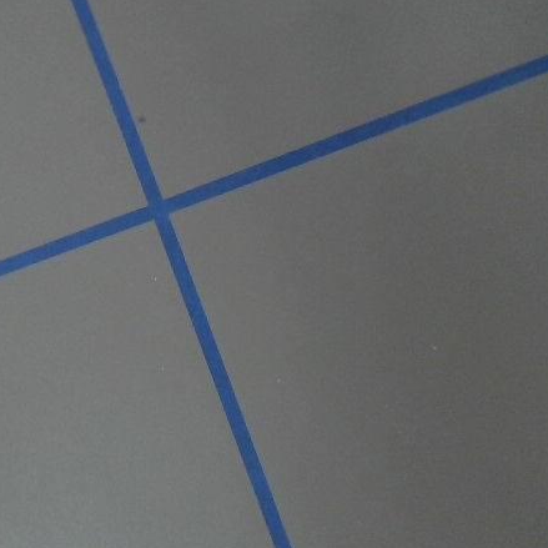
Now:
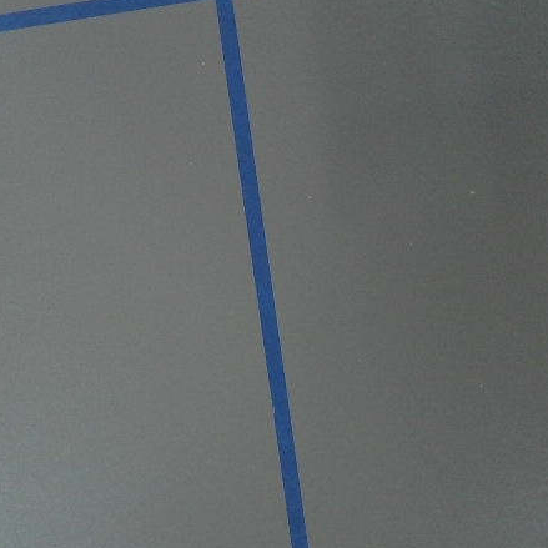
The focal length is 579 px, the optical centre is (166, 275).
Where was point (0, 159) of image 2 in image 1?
[1, 366]
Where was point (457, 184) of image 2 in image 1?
[431, 320]
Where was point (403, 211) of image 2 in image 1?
[383, 355]
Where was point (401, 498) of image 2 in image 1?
out of view
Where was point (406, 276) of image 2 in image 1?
[398, 416]
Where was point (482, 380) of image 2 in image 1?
[495, 505]
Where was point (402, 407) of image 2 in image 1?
[419, 542]
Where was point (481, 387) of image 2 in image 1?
[495, 513]
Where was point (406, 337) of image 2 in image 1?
[410, 475]
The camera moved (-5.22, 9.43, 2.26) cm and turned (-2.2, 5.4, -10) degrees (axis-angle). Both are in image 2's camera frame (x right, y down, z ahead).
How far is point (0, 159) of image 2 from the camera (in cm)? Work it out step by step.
In image 1: (1, 366)
Lens distortion: small
Without the rotation = (1, 366) rotated by (2.2, -5.4, 10) degrees = (-71, 310)
Shift in y = 310 - 159 = 151 px
Pixels from centre = 310 - 275 = 35 px
Depth = (focal length · move down - pixels from centre · move ahead) / shift = (579 · 9.43 - 35 · 2.26) / 151 = (5459.97 - 79.1) / 151 = 5380.87 / 151 = 35.6 cm
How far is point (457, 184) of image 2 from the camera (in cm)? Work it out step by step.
In image 1: (431, 320)
Lens distortion: small
Without the rotation = (431, 320) rotated by (2.2, -5.4, 10) degrees = (358, 335)
Shift in y = 335 - 184 = 151 px
Pixels from centre = 335 - 275 = 60 px
Depth = (focal length · move down - pixels from centre · move ahead) / shift = (579 · 9.43 - 60 · 2.26) / 151 = (5459.97 - 135.6) / 151 = 5324.37 / 151 = 35.3 cm
